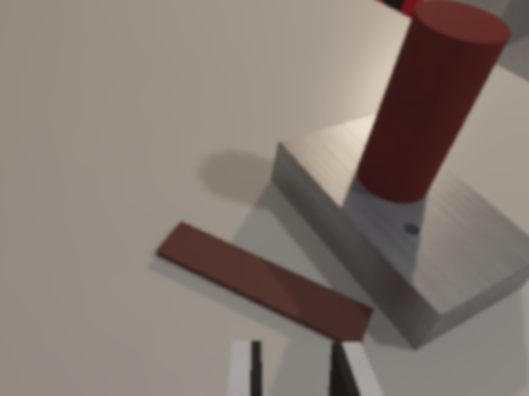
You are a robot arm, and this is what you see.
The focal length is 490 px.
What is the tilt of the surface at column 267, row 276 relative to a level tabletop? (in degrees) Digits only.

0

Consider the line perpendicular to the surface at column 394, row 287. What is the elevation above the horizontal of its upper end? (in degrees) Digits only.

0

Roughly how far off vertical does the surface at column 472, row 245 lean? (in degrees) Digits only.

90

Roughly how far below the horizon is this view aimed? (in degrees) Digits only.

44

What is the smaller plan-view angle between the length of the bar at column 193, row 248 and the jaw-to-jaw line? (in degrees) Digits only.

25

